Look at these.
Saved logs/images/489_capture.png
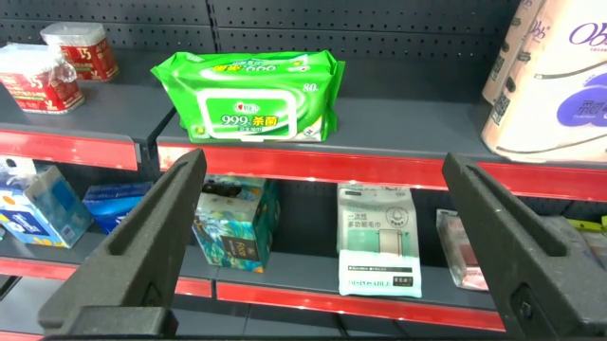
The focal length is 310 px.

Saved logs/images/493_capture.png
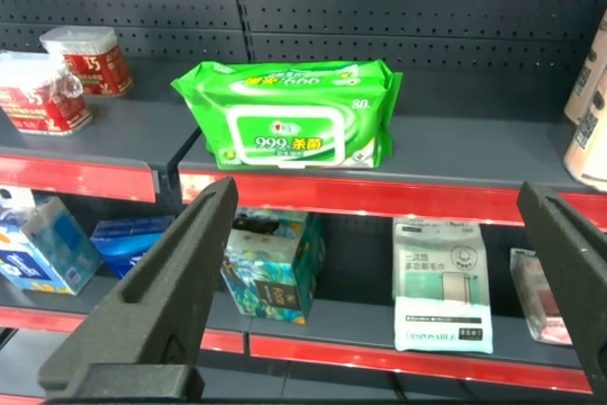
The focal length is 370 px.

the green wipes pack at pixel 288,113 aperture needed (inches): 4.1
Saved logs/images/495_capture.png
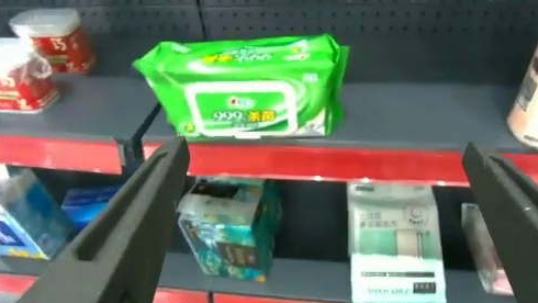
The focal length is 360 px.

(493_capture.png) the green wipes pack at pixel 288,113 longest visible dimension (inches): 7.7
